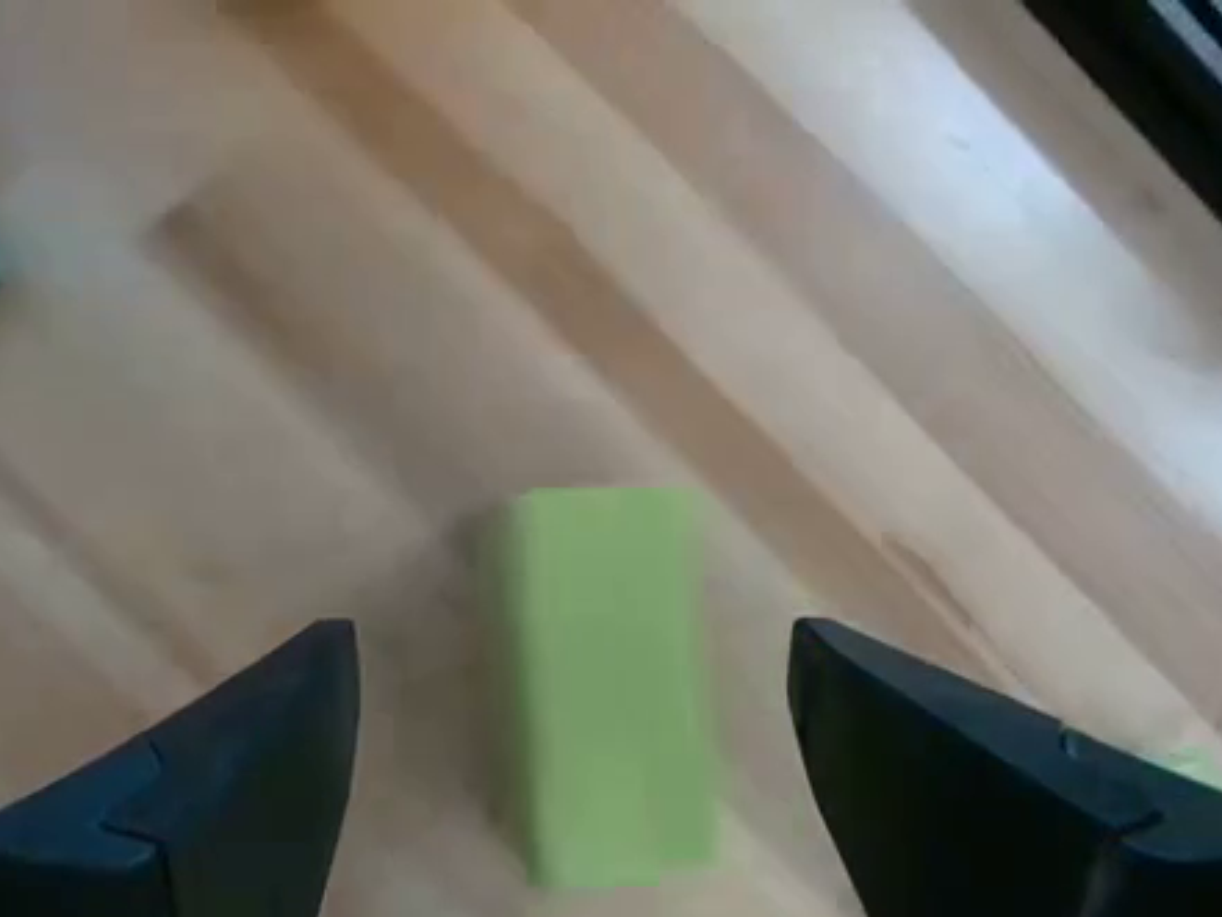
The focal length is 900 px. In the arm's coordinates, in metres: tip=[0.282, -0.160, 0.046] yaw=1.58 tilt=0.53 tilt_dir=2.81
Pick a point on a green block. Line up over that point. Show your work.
Green block: pixel (608, 682)
Spot straight below the gripper: (534, 650)
Gap right in the image ≈ 0.012 m
Gap up in the image ≈ -0.005 m
Image right, in the arm's axes = (cos(yaw), sin(yaw)) = (cos(1.58), sin(1.58)) = (-0.009, 1.000)
Image up, in the arm's axes = (-sin(yaw), cos(yaw)) = (-1.000, -0.009)
Move = gap right × image right + gap up × image up = 0.012 × (-0.009, 1.000) + (-0.005) × (-1.000, -0.009) = (0.005, 0.012) m
Goal = tip + move = (0.282, -0.160) + (0.005, 0.012) = (0.287, -0.148) m
Length of the move = √(0.005² + 0.012²) = 0.013 m
Lined up to begin with (within 0.02 m)? 0.013 < 0.02, so yes
